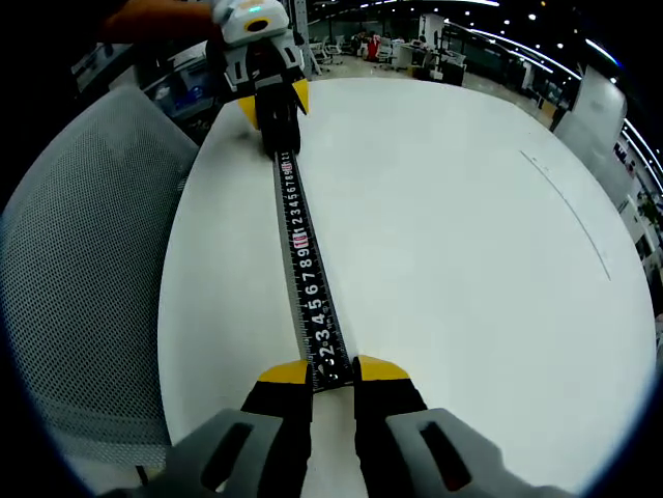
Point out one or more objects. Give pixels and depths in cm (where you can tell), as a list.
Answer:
- grey mesh chair [73, 259]
- case [277, 132]: 21.3 cm

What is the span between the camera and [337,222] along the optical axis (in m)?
0.187

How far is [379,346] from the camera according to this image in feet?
0.436

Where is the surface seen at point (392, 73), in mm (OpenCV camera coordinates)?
(1080, -3424, 2929)

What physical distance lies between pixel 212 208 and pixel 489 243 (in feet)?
0.935

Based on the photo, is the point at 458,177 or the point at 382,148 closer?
the point at 458,177

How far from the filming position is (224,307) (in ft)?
0.492

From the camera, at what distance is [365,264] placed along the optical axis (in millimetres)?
165

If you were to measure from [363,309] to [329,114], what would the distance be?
12.83 inches

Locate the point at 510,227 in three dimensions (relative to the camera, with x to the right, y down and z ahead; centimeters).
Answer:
(19.1, -3.1, 18.0)

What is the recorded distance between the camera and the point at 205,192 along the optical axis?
0.736 ft

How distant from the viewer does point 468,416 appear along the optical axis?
0.099 meters

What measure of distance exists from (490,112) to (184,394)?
0.797 meters

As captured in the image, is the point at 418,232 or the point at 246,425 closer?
the point at 246,425

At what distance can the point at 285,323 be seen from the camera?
0.143 metres

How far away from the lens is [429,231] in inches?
7.05

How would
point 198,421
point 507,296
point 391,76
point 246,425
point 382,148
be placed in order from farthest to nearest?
point 391,76, point 382,148, point 507,296, point 198,421, point 246,425

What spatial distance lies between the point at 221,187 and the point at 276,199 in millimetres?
84
